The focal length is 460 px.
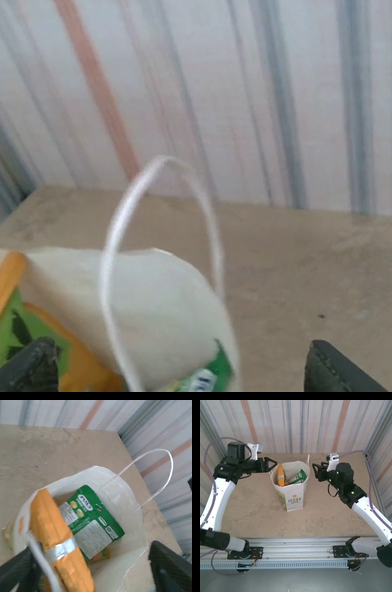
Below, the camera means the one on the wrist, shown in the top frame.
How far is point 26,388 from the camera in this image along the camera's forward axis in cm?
7.7

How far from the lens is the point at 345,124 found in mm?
538

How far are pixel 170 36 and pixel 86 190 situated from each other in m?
0.37

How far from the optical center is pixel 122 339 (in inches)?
13.16

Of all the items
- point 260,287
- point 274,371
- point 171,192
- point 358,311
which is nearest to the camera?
point 274,371

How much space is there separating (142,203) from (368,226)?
0.35 m

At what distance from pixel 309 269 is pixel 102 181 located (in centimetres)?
40.2

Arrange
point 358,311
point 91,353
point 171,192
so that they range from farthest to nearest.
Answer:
point 171,192 > point 358,311 > point 91,353

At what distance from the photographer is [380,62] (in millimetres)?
478

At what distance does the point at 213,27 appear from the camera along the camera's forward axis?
53.2 centimetres

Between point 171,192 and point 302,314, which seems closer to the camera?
point 302,314

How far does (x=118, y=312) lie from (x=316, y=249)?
1.089ft

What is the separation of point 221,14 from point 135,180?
0.33 metres

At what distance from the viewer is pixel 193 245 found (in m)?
0.64

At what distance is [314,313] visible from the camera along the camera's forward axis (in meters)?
0.51

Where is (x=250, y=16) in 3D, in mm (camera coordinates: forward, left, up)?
(504, -58, 194)

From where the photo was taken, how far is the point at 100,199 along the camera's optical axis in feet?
2.61

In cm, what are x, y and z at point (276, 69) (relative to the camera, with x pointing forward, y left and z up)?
(53.2, -9.0, 14.2)

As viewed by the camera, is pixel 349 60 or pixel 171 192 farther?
pixel 171 192

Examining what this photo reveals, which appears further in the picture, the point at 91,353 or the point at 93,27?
the point at 93,27

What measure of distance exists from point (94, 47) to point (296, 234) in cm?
36.6

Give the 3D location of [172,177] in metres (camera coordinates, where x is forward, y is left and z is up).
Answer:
(0.721, 0.037, 0.029)

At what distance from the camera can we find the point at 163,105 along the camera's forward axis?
0.64m
